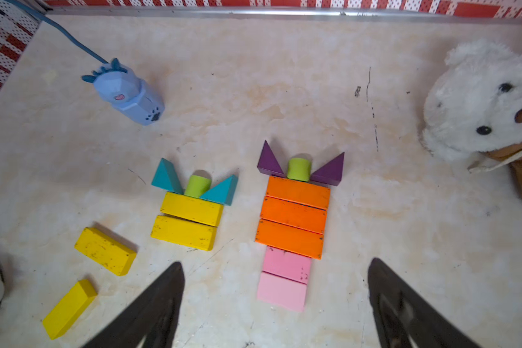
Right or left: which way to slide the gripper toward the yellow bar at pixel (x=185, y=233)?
From what I can see, left.
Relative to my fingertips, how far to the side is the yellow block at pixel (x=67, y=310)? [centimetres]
Probably 28 centimetres to the left.
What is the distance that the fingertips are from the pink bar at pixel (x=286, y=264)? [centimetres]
Distance is 20 centimetres.
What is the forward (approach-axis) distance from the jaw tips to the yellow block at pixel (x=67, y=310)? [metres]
Looks like 0.10 metres.
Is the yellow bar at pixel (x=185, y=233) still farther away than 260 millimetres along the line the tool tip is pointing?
no
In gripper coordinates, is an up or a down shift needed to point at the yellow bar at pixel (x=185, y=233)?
It's down.
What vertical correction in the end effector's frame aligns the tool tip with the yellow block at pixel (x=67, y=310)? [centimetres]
Shift 21 centimetres down.
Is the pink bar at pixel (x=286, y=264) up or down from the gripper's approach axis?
Move down.
